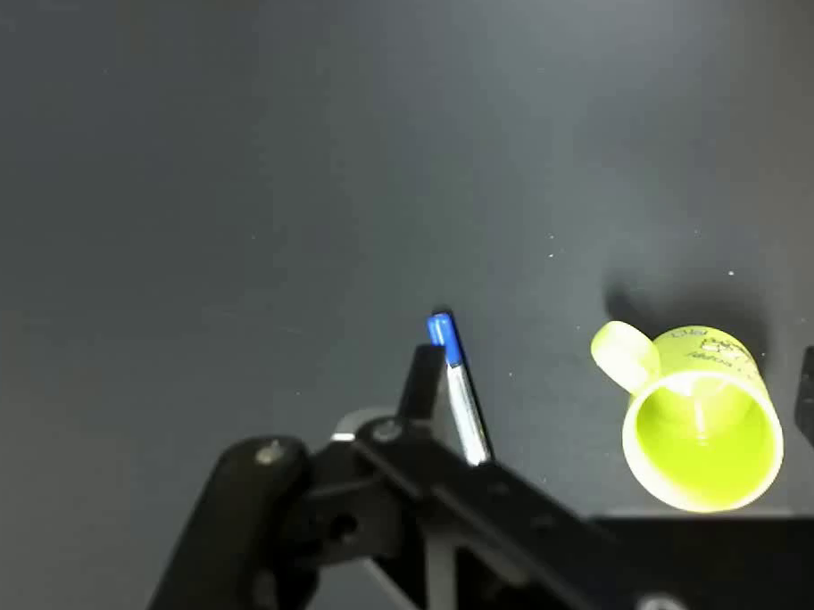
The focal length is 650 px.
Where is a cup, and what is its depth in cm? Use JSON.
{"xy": [701, 432], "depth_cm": 44.9}
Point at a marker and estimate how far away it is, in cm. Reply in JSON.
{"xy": [440, 323], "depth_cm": 48.5}
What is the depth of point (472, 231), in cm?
47.1
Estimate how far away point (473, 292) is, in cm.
48.1
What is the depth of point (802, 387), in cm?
15.7
